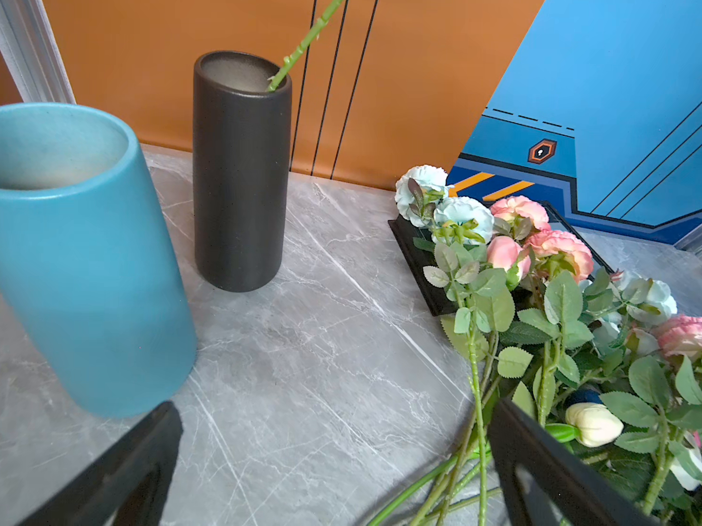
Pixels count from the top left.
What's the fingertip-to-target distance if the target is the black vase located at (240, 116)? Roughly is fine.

0.20 meters

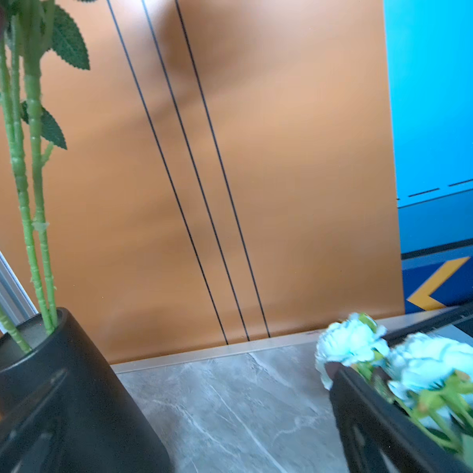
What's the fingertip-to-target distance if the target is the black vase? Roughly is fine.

0.19 meters

